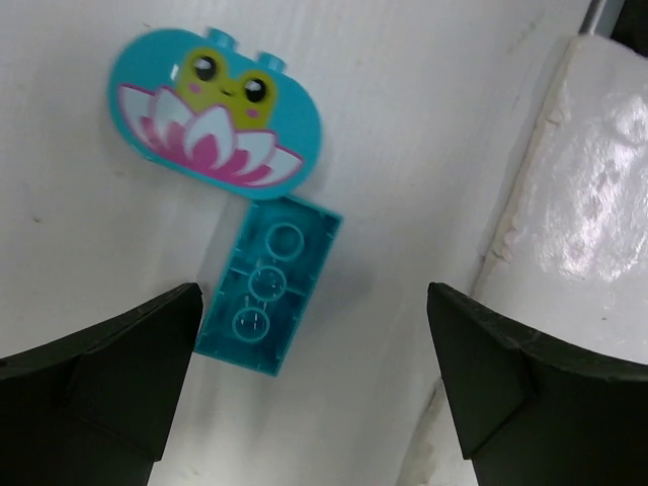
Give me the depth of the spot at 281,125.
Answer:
118mm, roughly.
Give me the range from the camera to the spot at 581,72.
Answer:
157mm or so.
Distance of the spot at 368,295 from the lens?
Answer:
About 167mm from the camera.
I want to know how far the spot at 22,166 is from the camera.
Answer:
Approximately 139mm.
